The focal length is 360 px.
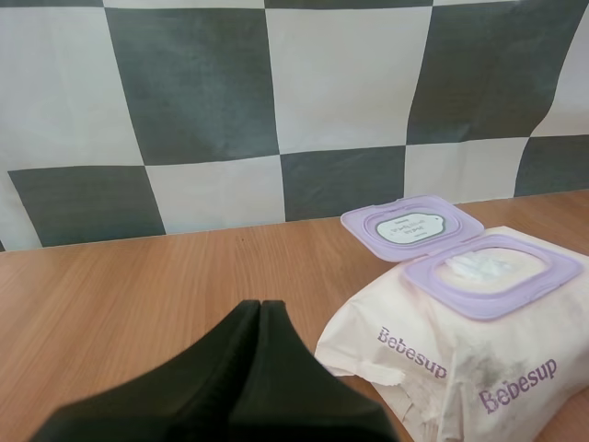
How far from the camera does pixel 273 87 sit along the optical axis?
389 mm

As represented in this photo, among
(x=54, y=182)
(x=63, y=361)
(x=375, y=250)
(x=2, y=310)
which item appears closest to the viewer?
(x=375, y=250)

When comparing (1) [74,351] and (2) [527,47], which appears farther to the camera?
(2) [527,47]

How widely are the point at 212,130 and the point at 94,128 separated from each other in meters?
0.125

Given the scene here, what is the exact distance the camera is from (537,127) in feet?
1.399

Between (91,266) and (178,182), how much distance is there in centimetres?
13.3

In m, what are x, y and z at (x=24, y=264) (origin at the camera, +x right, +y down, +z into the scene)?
(-0.320, 0.052, 0.410)

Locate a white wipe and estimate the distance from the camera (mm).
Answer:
(479,269), 233 mm

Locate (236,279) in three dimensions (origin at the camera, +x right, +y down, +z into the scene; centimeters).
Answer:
(-6.5, 6.0, 36.4)

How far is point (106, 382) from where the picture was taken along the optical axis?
266 mm

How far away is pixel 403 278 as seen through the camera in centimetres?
23.4

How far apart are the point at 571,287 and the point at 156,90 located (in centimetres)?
39.4

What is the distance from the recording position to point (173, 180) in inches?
16.50

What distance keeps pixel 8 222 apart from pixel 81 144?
0.150m

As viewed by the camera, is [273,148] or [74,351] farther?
[273,148]

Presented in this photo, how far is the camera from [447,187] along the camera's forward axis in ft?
1.526

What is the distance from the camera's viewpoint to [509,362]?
18.1 cm

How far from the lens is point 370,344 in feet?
0.716
